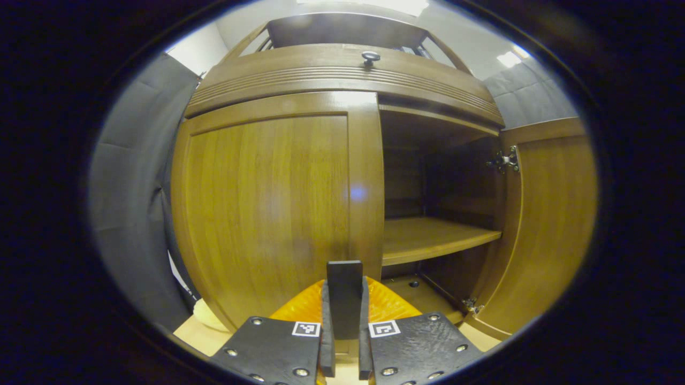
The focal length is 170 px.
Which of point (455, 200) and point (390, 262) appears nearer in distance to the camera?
point (390, 262)

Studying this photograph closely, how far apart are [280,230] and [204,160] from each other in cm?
14.7

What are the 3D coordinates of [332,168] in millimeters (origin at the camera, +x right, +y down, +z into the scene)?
(-10, -32, 180)

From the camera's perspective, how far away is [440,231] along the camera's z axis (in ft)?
1.059

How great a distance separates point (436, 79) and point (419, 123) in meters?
0.109

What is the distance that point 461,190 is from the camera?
38.2cm

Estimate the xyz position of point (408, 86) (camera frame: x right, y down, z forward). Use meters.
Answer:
(0.099, -0.183, 0.194)

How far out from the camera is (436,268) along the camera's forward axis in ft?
1.556

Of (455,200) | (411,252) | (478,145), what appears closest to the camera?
(411,252)

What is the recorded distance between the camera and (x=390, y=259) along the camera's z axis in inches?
8.62

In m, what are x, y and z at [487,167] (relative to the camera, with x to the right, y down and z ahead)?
(0.322, -0.068, 0.274)

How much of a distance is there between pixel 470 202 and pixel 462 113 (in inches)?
9.92

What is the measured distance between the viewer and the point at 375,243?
0.184m

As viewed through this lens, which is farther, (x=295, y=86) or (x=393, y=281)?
(x=393, y=281)

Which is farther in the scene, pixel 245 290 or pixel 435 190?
pixel 435 190

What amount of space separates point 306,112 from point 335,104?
3.5cm

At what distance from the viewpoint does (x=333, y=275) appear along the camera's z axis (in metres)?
0.130

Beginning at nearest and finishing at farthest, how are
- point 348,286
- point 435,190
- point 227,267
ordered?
point 348,286, point 227,267, point 435,190

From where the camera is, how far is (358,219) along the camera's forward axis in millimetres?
183

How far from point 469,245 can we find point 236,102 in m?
0.455

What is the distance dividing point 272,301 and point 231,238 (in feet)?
0.372

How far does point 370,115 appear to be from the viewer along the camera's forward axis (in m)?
0.181

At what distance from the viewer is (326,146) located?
17.9 cm
